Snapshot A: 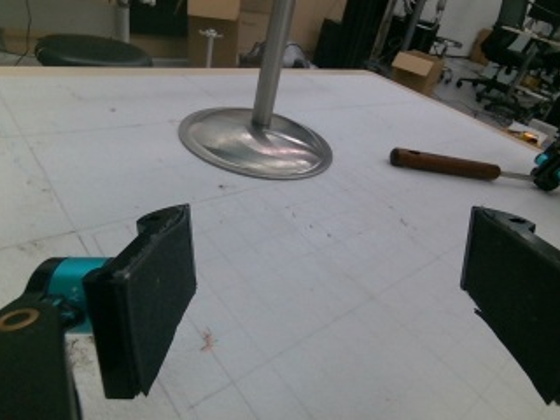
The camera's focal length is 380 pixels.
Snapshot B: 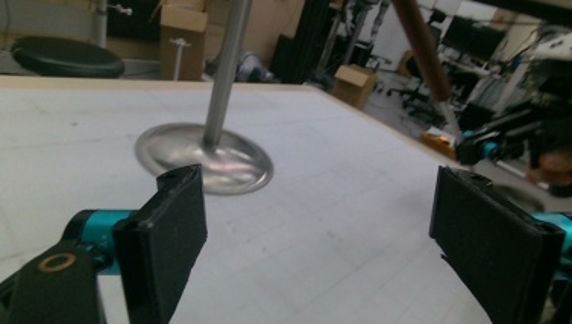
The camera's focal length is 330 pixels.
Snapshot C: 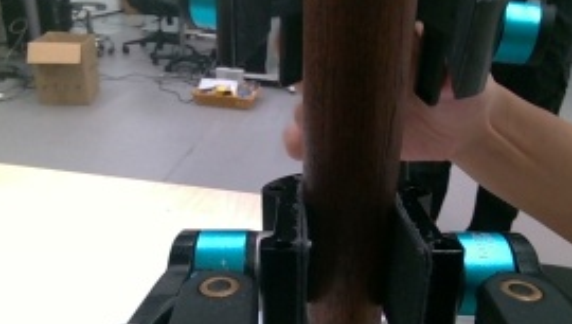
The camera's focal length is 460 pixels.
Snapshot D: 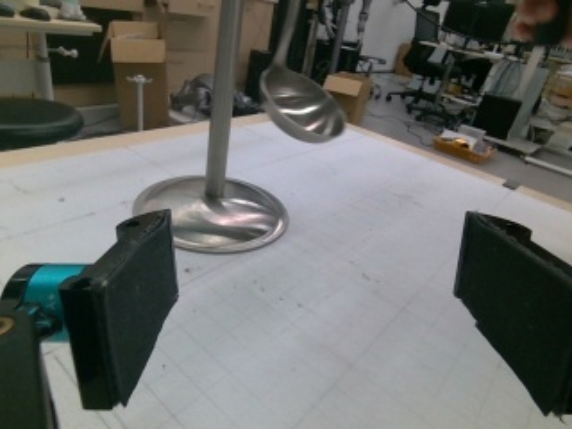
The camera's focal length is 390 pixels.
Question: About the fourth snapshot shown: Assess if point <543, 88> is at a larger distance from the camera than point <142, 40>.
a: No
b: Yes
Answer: b

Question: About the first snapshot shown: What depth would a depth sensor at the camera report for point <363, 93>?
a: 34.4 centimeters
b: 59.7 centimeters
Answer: b

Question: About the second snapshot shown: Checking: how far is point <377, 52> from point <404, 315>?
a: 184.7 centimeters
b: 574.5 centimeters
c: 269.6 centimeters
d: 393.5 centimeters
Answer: d

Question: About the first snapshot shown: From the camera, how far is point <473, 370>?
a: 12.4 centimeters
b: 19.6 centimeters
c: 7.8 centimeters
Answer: b

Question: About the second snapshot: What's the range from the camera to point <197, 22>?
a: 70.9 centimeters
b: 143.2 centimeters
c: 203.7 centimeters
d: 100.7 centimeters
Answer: c

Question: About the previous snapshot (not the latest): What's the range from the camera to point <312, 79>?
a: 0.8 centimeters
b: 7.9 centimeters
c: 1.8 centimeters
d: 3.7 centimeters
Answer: b

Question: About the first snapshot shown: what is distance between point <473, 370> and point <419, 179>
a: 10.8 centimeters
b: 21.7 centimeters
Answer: b

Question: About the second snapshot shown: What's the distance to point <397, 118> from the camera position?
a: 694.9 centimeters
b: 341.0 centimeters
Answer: b

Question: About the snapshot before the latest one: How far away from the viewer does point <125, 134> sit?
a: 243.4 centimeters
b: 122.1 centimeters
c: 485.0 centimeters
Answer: a

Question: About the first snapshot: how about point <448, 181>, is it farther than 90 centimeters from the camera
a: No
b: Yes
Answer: a

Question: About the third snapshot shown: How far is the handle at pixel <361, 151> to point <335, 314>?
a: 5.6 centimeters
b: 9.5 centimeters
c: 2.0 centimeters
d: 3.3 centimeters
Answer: d

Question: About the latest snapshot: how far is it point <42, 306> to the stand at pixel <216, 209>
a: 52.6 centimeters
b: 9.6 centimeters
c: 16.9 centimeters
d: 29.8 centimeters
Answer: d

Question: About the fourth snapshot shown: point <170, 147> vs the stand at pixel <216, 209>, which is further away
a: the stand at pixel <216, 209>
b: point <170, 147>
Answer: b

